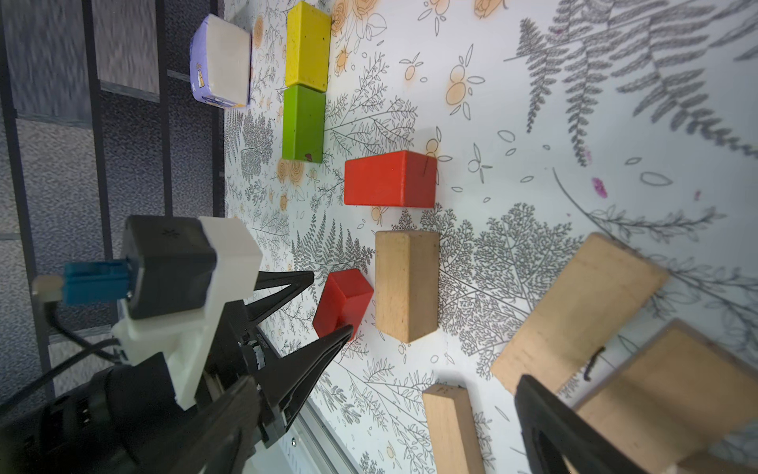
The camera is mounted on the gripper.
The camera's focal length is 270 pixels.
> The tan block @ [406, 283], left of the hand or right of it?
Right.
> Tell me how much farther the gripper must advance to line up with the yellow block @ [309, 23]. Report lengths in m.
Around 0.223 m.
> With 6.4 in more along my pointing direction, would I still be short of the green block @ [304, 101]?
Yes.
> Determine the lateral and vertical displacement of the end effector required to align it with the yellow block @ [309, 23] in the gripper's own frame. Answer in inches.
2.6 in left, 5.6 in up.
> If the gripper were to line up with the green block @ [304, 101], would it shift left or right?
Left.
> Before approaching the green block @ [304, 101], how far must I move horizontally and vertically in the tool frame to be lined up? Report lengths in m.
0.075 m left, 0.085 m up.
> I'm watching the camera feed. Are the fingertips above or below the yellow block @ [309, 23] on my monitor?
Below.
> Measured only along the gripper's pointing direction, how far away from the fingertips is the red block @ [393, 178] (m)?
Around 0.089 m.
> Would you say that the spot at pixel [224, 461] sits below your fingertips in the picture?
Yes.
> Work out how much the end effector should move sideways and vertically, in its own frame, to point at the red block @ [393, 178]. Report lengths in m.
0.005 m right, 0.048 m up.
